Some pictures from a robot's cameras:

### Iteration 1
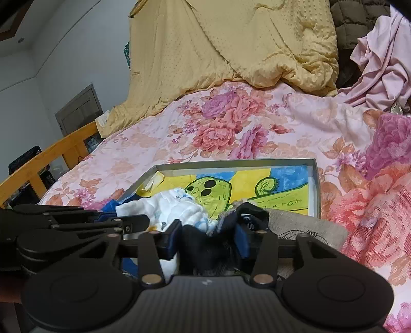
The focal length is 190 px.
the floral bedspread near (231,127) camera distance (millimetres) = 509
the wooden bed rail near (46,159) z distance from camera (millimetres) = 516
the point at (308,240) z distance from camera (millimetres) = 82
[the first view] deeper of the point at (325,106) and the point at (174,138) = point at (174,138)

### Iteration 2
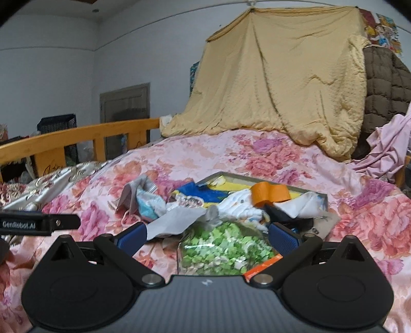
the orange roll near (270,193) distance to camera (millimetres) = 372
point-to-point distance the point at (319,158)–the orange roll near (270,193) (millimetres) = 435
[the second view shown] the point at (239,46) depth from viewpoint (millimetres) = 1104
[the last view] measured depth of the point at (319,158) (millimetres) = 656
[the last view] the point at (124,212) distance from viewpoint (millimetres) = 377
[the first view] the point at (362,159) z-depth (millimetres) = 230
